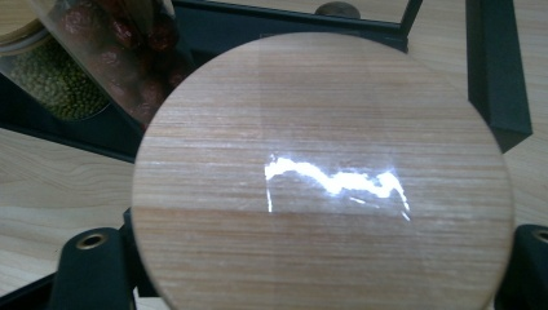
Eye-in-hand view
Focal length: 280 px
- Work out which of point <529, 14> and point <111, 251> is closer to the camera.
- Point <111, 251>
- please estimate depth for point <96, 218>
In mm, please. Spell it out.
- Two hundred seven millimetres
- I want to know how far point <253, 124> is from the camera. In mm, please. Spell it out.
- Seventy-four millimetres
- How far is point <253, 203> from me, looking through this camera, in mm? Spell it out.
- Sixty-five millimetres
